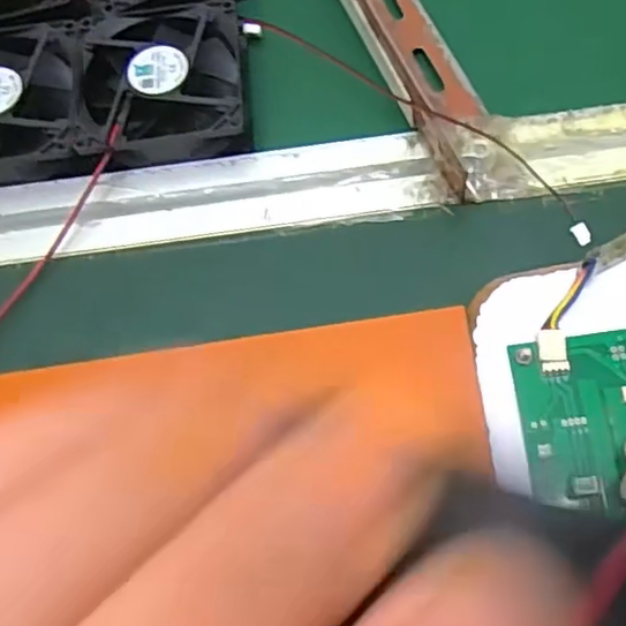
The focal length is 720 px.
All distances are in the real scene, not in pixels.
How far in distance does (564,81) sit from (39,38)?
0.38 meters

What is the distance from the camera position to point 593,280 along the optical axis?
287mm

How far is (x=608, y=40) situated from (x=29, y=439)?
545 mm

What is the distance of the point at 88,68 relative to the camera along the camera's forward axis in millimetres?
363

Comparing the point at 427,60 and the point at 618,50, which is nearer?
the point at 427,60

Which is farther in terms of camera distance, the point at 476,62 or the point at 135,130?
the point at 476,62

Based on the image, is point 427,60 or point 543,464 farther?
point 427,60

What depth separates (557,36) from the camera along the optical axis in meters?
0.54

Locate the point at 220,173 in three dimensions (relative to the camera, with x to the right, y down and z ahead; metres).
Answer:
(-0.044, -0.068, 0.353)

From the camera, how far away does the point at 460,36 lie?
0.55 metres

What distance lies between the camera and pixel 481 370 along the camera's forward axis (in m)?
0.29

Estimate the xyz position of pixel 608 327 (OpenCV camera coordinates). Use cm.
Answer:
(12.1, 0.6, 28.2)

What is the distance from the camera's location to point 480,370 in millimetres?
287

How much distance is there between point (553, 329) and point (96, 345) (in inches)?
8.32

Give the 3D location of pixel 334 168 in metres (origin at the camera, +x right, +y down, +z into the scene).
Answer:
(0.011, -0.070, 0.346)

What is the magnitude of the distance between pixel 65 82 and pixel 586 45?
0.39m

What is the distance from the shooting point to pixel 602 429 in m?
0.27

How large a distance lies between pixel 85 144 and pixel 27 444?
0.27m

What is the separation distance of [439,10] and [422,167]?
26.6 centimetres

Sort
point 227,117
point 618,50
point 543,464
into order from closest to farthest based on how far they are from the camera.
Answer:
point 543,464
point 227,117
point 618,50

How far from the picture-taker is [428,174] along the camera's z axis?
0.34m

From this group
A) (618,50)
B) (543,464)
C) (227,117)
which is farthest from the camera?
(618,50)

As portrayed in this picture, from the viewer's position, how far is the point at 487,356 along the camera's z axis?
0.29 metres
